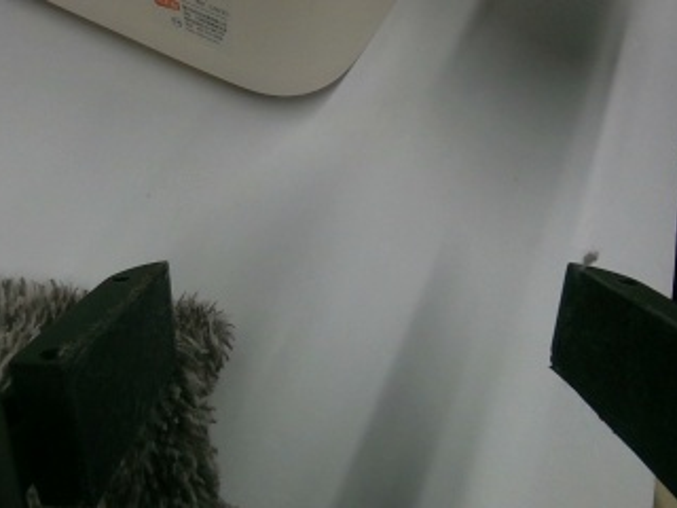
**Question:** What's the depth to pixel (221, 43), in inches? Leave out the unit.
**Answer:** 5.9

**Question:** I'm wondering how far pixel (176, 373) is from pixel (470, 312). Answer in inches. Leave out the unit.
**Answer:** 3.8

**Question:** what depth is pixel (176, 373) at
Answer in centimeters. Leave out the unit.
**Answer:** 10.0

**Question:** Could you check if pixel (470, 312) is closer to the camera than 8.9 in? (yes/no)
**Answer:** yes

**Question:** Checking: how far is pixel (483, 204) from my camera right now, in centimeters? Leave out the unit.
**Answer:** 17.4

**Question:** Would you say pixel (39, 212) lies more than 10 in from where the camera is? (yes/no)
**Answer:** no

